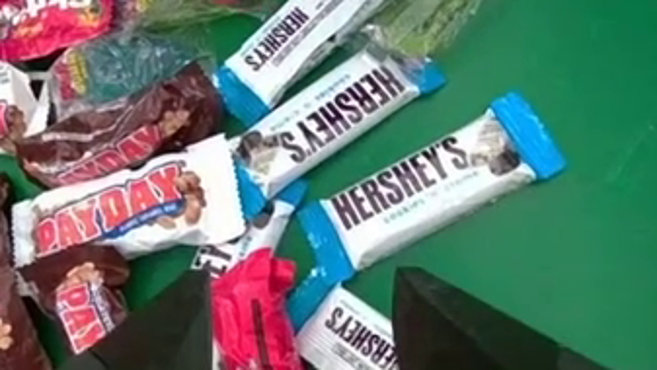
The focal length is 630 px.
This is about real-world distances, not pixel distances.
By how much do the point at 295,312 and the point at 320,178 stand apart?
54 mm

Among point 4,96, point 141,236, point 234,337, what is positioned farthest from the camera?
point 4,96

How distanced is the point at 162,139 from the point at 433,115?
10.5 cm

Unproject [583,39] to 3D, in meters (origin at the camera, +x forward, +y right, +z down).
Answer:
(0.254, 0.094, -0.054)

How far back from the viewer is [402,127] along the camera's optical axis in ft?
0.835

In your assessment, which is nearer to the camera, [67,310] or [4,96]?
[67,310]

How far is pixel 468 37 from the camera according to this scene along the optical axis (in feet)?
0.853

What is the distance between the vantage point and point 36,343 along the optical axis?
0.242 meters

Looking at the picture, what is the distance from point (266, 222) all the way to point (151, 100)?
0.065 metres

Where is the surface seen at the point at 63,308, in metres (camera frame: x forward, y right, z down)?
(0.235, -0.103, 0.048)

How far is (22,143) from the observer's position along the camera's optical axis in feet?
0.821

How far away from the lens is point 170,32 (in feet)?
0.889

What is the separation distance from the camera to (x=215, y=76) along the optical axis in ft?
0.880

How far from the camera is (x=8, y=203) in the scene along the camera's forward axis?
26.4 centimetres

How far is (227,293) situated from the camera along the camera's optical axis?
224mm

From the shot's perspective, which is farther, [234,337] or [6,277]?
[6,277]

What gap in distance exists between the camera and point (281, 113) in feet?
0.826

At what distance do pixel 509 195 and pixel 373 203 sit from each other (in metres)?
0.049

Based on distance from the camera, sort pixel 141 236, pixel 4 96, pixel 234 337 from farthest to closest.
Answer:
pixel 4 96 → pixel 141 236 → pixel 234 337

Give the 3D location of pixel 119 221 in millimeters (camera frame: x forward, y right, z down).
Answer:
(240, -82, 14)

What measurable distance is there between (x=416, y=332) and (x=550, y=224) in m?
0.154

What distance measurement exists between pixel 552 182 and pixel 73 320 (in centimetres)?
18.6
